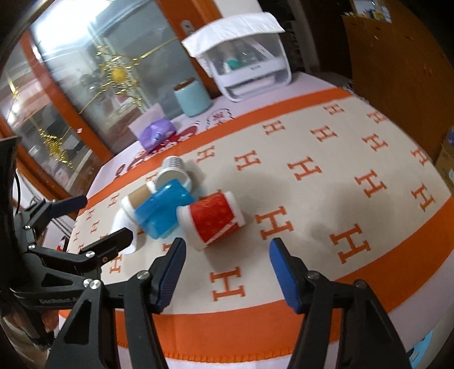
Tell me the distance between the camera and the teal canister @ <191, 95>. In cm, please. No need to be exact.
53 cm
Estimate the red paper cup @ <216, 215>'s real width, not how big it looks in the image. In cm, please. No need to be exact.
8 cm
